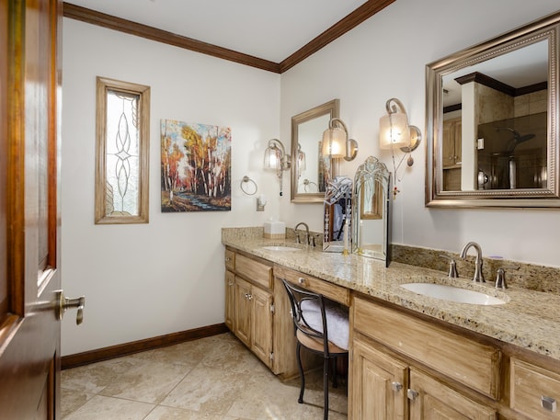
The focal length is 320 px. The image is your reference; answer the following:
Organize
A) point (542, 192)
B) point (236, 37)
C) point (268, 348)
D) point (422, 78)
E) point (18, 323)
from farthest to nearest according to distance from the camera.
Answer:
point (236, 37), point (268, 348), point (422, 78), point (542, 192), point (18, 323)

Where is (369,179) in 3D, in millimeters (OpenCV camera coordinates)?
(628, -214, 2259)

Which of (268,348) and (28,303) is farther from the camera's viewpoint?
(268,348)

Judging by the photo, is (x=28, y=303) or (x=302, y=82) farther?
(x=302, y=82)

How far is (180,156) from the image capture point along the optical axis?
2.86m

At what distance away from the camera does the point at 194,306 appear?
9.77 feet

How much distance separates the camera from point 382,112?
2.23 metres

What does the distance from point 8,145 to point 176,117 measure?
2628mm

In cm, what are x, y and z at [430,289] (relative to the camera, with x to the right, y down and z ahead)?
(78, 42, 167)

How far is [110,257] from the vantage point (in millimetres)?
2621

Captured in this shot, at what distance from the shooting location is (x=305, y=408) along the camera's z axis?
6.50 feet

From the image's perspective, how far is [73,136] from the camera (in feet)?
8.00

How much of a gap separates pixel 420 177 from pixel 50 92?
186 cm

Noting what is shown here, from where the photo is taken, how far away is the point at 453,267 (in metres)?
1.67

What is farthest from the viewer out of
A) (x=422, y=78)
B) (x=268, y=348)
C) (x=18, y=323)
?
(x=268, y=348)

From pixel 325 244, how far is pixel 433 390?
1387 mm

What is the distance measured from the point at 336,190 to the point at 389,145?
0.59m

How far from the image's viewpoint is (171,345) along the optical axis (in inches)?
112

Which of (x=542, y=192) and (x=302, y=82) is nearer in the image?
(x=542, y=192)

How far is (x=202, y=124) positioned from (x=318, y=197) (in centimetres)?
127

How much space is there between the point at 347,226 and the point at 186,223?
1.45 metres

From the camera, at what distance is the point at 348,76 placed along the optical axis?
2.53 meters

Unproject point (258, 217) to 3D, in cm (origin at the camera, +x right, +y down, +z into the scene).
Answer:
(-22, 8, 329)
